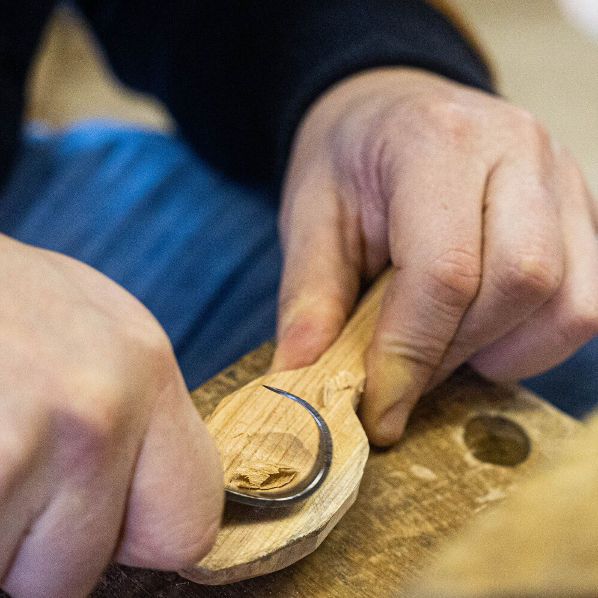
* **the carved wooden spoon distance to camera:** 56 cm
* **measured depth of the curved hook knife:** 56 cm
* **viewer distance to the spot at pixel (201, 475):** 50 cm
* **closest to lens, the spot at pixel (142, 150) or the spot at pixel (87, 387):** the spot at pixel (87, 387)
